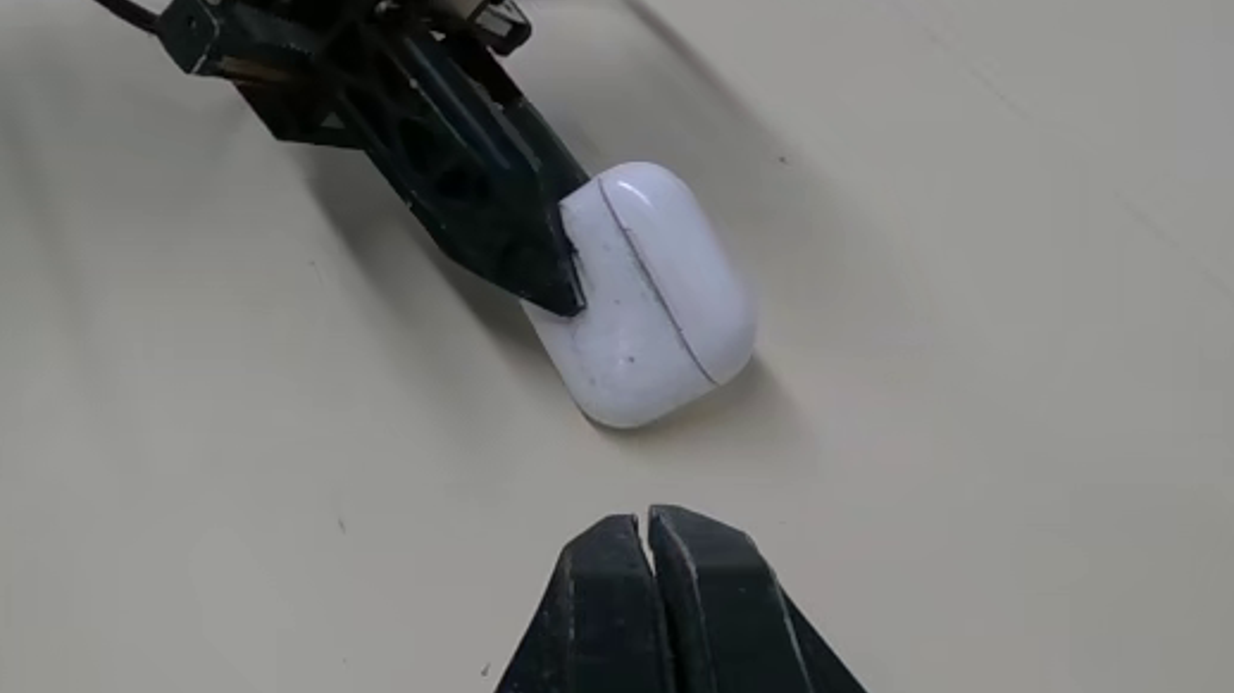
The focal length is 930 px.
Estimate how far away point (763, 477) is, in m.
0.205
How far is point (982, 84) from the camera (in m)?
0.289
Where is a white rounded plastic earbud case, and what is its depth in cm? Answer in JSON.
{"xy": [665, 332], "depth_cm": 20.2}
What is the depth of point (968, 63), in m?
0.295
